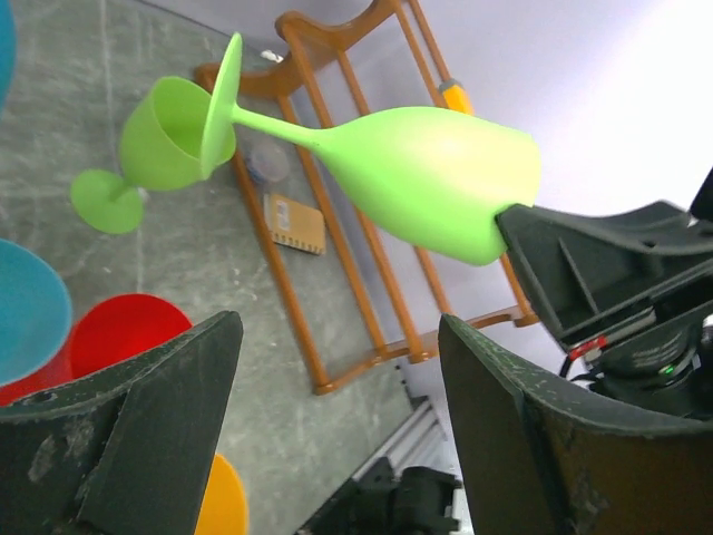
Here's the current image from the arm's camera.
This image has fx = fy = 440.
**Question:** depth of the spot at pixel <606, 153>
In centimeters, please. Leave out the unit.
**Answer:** 62.0

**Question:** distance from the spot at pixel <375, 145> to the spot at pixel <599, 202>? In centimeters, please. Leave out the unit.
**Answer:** 54.1

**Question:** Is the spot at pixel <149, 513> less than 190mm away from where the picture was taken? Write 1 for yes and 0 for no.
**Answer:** 1

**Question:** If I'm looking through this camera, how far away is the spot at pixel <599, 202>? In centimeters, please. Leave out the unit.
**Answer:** 63.3

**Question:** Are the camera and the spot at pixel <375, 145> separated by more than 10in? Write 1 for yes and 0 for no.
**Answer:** 0

